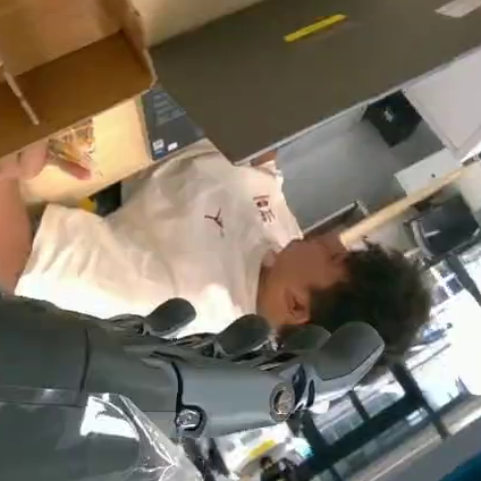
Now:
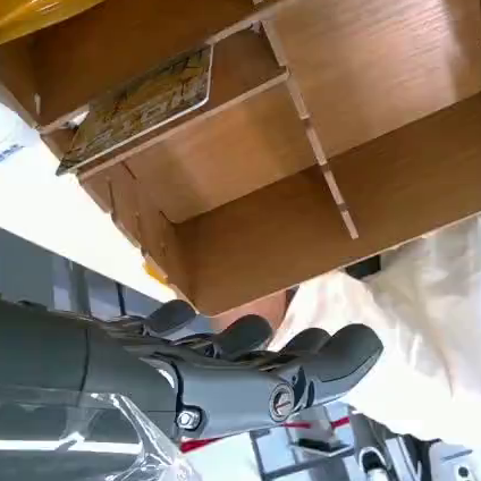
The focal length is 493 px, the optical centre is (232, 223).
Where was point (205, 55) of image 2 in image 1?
out of view
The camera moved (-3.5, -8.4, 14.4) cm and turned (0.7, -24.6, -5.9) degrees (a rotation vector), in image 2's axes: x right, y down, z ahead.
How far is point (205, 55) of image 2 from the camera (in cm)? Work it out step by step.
In image 1: out of view, so can't triangulate
Depth by eye ≈ 17.6 cm
